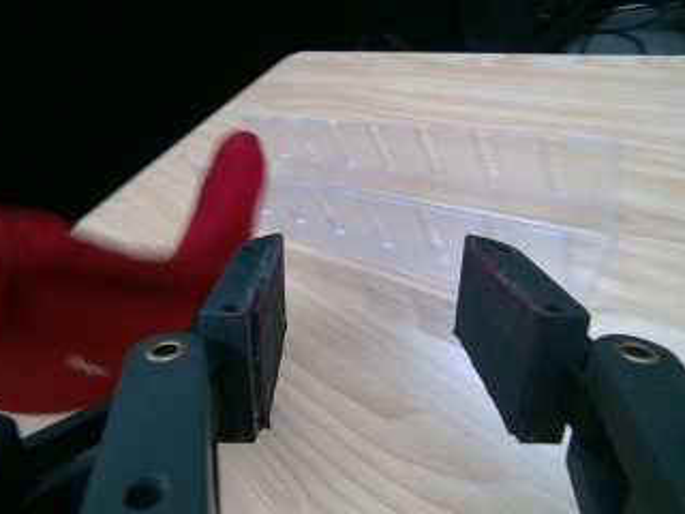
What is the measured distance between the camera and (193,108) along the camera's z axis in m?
1.016

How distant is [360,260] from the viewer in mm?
324

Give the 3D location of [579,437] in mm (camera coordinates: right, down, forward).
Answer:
(37, 28, 73)

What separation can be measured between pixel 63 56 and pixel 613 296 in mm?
950

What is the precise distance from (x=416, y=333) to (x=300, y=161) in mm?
194

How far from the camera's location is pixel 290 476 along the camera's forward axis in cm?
24.0

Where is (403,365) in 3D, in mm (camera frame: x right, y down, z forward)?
(34, 60, 259)

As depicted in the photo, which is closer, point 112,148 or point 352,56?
point 352,56

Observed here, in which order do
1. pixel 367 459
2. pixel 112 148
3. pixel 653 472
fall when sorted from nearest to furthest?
pixel 653 472 → pixel 367 459 → pixel 112 148

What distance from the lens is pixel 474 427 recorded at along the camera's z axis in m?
0.223

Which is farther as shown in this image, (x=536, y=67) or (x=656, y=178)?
(x=536, y=67)

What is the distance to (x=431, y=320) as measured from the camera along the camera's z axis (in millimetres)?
271

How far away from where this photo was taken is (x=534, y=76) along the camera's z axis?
40.0 centimetres

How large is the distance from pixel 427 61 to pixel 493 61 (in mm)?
76

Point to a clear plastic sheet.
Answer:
(439, 180)

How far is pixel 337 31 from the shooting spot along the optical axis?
4.017 ft

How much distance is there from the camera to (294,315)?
31.4cm

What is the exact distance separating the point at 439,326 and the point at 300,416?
9.3 centimetres

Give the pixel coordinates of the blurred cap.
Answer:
(43,290)
